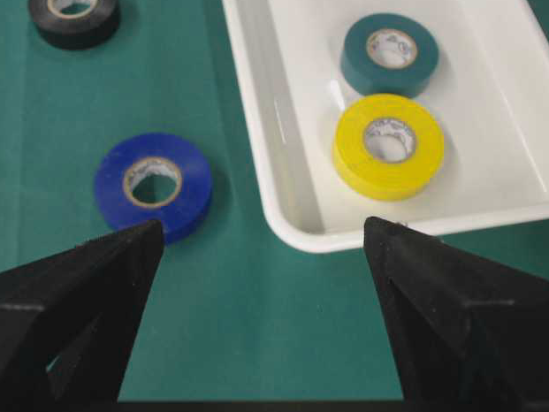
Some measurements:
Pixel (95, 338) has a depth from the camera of 12.4 cm.
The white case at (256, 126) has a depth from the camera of 35.8 cm.
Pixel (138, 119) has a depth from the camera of 40.7 cm.
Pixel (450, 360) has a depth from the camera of 11.6 cm.
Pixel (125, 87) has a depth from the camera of 41.9 cm.
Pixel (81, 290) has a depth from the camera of 10.3 cm.
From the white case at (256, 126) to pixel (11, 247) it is 17.2 cm.
